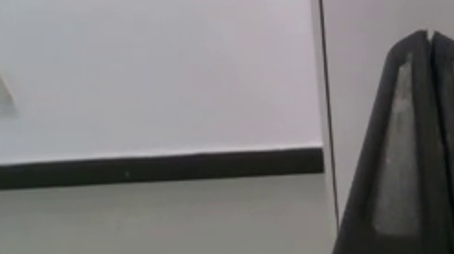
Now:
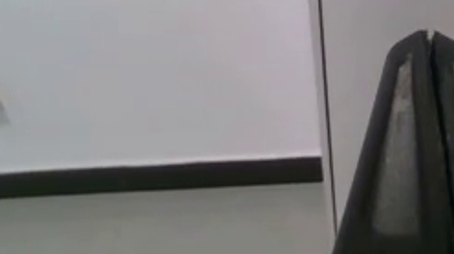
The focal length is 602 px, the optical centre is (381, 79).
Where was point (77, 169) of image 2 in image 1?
[84, 159]
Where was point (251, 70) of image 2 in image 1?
[254, 61]
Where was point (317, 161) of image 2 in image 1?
[318, 152]
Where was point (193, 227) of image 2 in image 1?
[197, 216]
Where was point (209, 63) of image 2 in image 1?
[213, 54]
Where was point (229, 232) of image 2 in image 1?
[233, 222]
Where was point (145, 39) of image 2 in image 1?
[150, 30]
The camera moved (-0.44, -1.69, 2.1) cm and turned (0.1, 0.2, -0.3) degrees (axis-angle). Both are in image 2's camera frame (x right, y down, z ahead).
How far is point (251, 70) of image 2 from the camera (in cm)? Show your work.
In image 1: (254, 61)
Lens distortion: small
With the camera's turn undone = (254, 61) rotated by (-0.1, -0.2, 0.3) degrees = (252, 61)
Disparity in y = 61 − 70 = -9 px, too small to triangulate
Estimated depth ≈ 115.2 cm
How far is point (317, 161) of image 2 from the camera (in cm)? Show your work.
In image 1: (318, 152)
Lens distortion: small
With the camera's turn undone = (318, 152) rotated by (-0.1, -0.2, 0.3) degrees = (315, 153)
Disparity in y = 153 − 161 = -8 px, too small to triangulate
Estimated depth ≈ 132.7 cm
